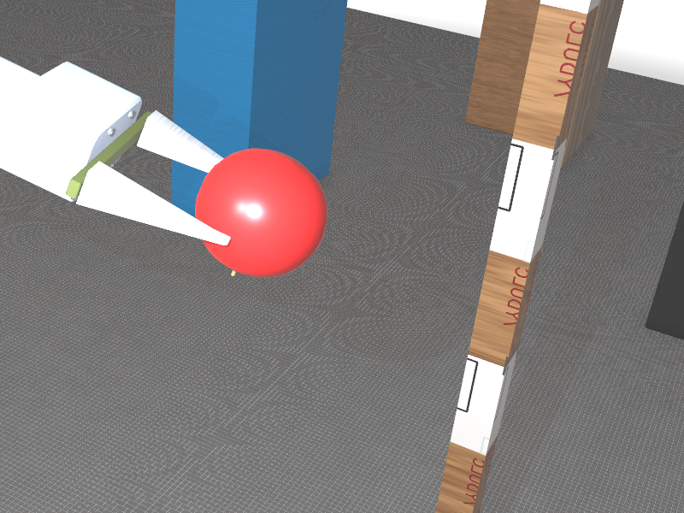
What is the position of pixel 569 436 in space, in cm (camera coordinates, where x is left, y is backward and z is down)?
(-45.7, -190.9, 36.2)

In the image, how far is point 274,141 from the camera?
250.4 centimetres

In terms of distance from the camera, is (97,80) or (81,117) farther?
(97,80)

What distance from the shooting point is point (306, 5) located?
7.999ft

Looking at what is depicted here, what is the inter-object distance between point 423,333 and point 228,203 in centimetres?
169.9

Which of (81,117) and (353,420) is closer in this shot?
(81,117)

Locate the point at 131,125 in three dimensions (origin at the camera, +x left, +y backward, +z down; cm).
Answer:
(12.8, -57.6, -8.0)

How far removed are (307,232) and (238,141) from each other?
6.222ft

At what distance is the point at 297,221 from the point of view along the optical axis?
523mm

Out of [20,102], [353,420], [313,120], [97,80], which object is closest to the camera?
[20,102]

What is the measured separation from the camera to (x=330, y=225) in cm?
261.3

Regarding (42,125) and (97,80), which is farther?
(97,80)

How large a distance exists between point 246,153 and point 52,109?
10.7 centimetres

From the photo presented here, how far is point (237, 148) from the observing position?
7.877 ft

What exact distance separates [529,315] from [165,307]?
0.871m

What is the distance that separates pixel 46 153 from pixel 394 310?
5.845 feet

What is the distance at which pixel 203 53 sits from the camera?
2333 millimetres

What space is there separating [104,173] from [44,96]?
0.189 ft

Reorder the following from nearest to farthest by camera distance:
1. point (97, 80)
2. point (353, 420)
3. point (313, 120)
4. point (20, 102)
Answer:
1. point (20, 102)
2. point (97, 80)
3. point (353, 420)
4. point (313, 120)

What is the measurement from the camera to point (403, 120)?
3388 mm

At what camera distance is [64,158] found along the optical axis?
0.509 metres

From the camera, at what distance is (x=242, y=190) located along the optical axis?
51.7 cm

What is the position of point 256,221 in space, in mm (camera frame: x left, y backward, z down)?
(47, -515, -19)
